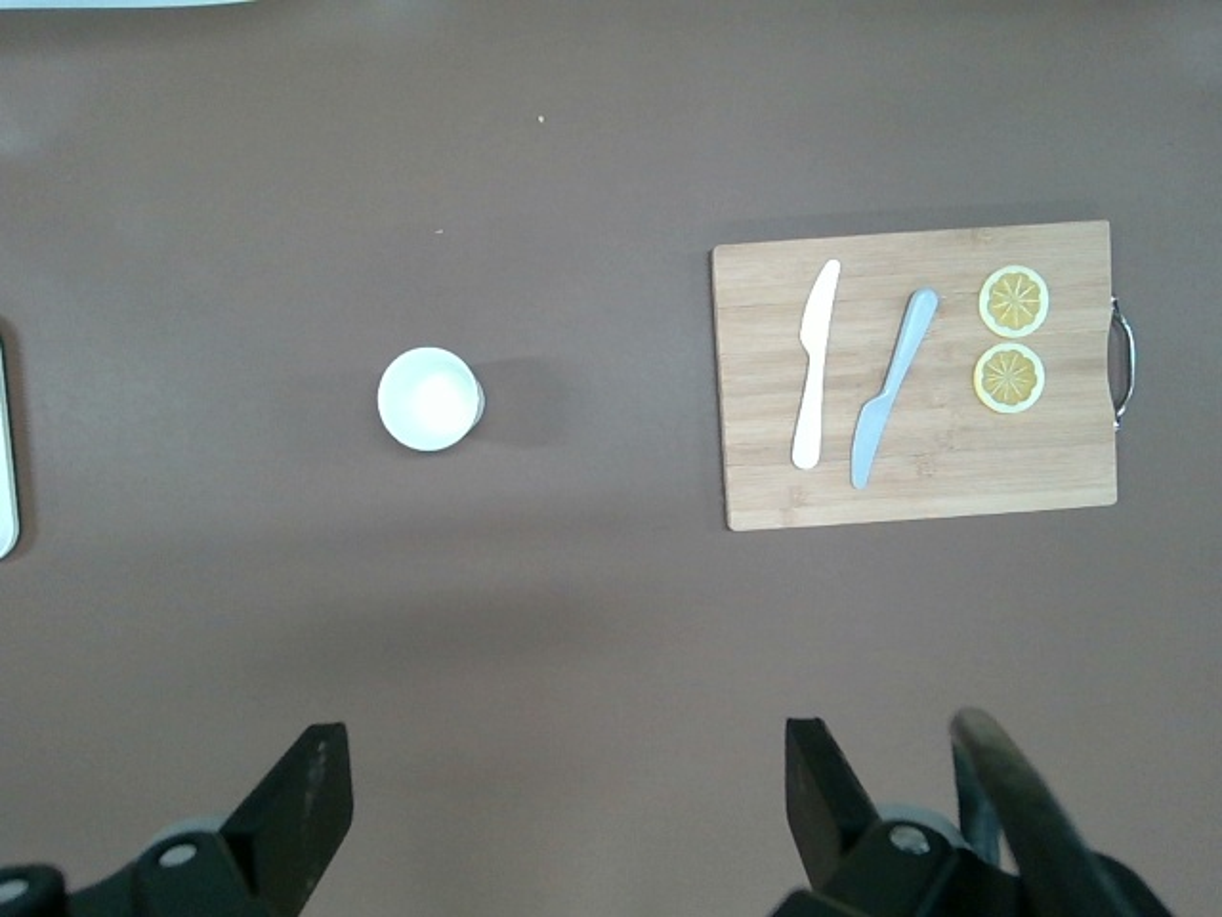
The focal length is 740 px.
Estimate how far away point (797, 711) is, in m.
0.650
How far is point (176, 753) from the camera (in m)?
0.655
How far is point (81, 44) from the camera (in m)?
0.619
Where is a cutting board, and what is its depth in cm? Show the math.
Pixel: (951, 457)
Edge pixels: (720, 388), (1107, 363)
Span in the image = sqrt((1107 - 720)^2 + (388 - 363)^2) = 388 px
Real span: about 33.1 cm
Depth = focal length * real span / span in the image = 740 * 33.1 / 388 = 63.1 cm
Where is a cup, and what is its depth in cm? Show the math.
Pixel: (430, 396)
Edge pixels: (392, 363), (464, 435)
Span in the image = sqrt((464 - 392)^2 + (435 - 363)^2) = 102 px
Real span: about 7.5 cm
Depth = focal length * real span / span in the image = 740 * 7.5 / 102 = 54.4 cm
